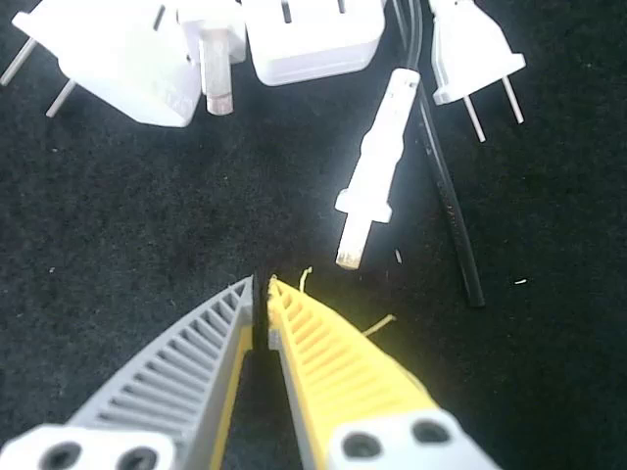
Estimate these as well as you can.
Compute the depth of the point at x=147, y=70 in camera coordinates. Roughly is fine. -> 115 mm
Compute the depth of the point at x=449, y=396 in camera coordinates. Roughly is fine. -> 135 mm
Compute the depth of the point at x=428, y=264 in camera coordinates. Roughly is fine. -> 138 mm
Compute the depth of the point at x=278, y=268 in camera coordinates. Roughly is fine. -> 136 mm
